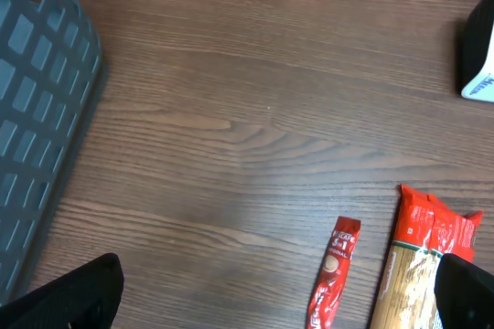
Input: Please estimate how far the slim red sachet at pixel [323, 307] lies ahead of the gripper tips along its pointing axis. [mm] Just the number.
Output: 139
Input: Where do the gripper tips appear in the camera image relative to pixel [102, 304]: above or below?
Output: above
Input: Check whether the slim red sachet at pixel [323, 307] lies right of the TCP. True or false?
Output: true
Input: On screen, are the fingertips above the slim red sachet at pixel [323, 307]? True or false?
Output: true
